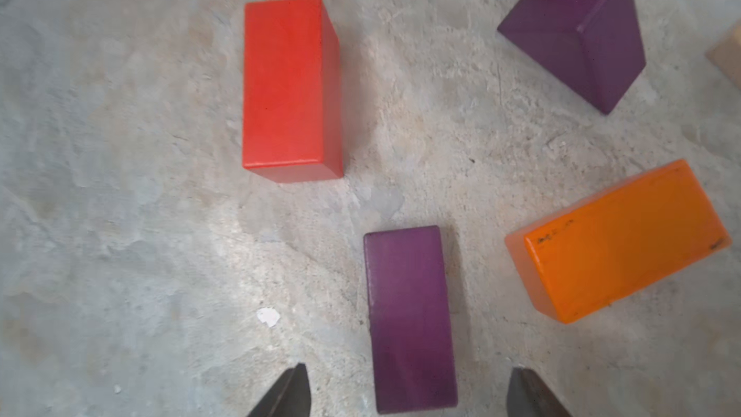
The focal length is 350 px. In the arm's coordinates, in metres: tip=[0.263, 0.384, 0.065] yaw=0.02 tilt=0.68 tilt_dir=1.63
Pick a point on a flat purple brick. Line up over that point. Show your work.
Flat purple brick: pixel (410, 318)
Where the gripper would land: (417, 348)
Offset right in the image ≈ -0.003 m
Offset up in the image ≈ 0.009 m
Image right, in the arm's axes = (cos(yaw), sin(yaw)) = (cos(0.02), sin(0.02)) = (1.000, 0.020)
Image up, in the arm's axes = (-sin(yaw), cos(yaw)) = (-0.020, 1.000)
Move = offset right × image right + offset up × image up = -0.003 × (1.000, 0.020) + 0.009 × (-0.020, 1.000) = (-0.003, 0.009) m
Target = tip + move = (0.263, 0.384) + (-0.003, 0.009) = (0.260, 0.393) m
Distance to move = √((-0.003)² + 0.009²) = 0.009 m
Lined up already (within 0.02 m)? 0.009 < 0.02, so yes
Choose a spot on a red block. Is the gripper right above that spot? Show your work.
Red block: pixel (289, 90)
Where the gripper would land: (417, 348)
Offset right in the image ≈ -0.045 m
Offset up in the image ≈ 0.083 m
Image right, in the arm's axes = (cos(yaw), sin(yaw)) = (cos(0.02), sin(0.02)) = (1.000, 0.020)
Image up, in the arm's axes = (-sin(yaw), cos(yaw)) = (-0.020, 1.000)
Move = offset right × image right + offset up × image up = -0.045 × (1.000, 0.020) + 0.083 × (-0.020, 1.000) = (-0.047, 0.082) m
Target = tip + move = (0.263, 0.384) + (-0.047, 0.082) = (0.216, 0.466) m
Distance to move = √((-0.047)² + 0.082²) = 0.095 m
Lined up (within 0.02 m)? 0.095 ≥ 0.02, so no
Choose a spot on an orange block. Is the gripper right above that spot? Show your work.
Orange block: pixel (622, 239)
Where the gripper would land: (417, 348)
Offset right in the image ≈ 0.066 m
Offset up in the image ≈ 0.035 m
Image right, in the arm's axes = (cos(yaw), sin(yaw)) = (cos(0.02), sin(0.02)) = (1.000, 0.020)
Image up, in the arm's axes = (-sin(yaw), cos(yaw)) = (-0.020, 1.000)
Move = offset right × image right + offset up × image up = 0.066 × (1.000, 0.020) + 0.035 × (-0.020, 1.000) = (0.065, 0.036) m
Target = tip + move = (0.263, 0.384) + (0.065, 0.036) = (0.328, 0.420) m
Distance to move = √(0.065² + 0.036²) = 0.074 m
Lined up (within 0.02 m)? 0.074 ≥ 0.02, so no
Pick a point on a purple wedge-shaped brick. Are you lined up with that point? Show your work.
Purple wedge-shaped brick: pixel (581, 35)
Where the gripper would land: (417, 348)
Offset right in the image ≈ 0.058 m
Offset up in the image ≈ 0.101 m
Image right, in the arm's axes = (cos(yaw), sin(yaw)) = (cos(0.02), sin(0.02)) = (1.000, 0.020)
Image up, in the arm's axes = (-sin(yaw), cos(yaw)) = (-0.020, 1.000)
Move = offset right × image right + offset up × image up = 0.058 × (1.000, 0.020) + 0.101 × (-0.020, 1.000) = (0.056, 0.102) m
Target = tip + move = (0.263, 0.384) + (0.056, 0.102) = (0.319, 0.486) m
Distance to move = √(0.056² + 0.102²) = 0.116 m
Lined up (within 0.02 m)? 0.116 ≥ 0.02, so no
